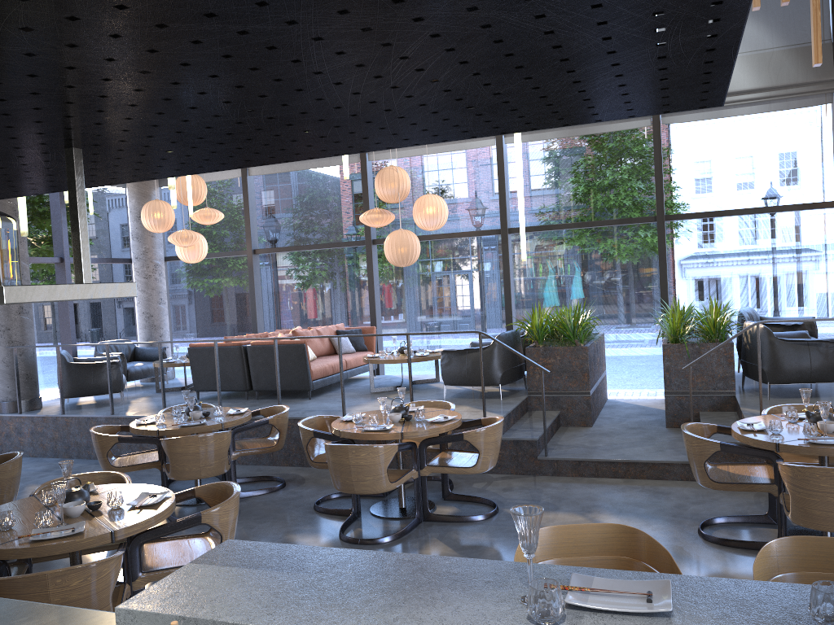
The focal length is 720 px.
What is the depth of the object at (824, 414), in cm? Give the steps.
Opposite edges: (825, 401), (825, 434)
True size: about 21.5 cm
Size in pixels = 434 - 401 = 33 px
Depth = focal length * true size / size in pixels = 720 * 21.5 / 33 = 469.1 cm
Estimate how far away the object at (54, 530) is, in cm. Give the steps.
Opposite edges: (29, 536), (84, 527)
True size: about 27.5 cm
Size in pixels = sqrt((84 - 29)^2 + (536 - 527)^2) = 56 px
Depth = focal length * true size / size in pixels = 720 * 27.5 / 56 = 353.6 cm
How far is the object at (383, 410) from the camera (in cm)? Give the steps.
Opposite edges: (380, 396), (386, 423)
True size: about 22.2 cm
Size in pixels = sqrt((386 - 380)^2 + (423 - 396)^2) = 28 px
Depth = focal length * true size / size in pixels = 720 * 22.2 / 28 = 570.9 cm
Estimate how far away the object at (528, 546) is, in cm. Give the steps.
Opposite edges: (512, 506), (532, 584)
True size: about 19.7 cm
Size in pixels = sqrt((532 - 512)^2 + (584 - 506)^2) = 81 px
Depth = focal length * true size / size in pixels = 720 * 19.7 / 81 = 175.1 cm
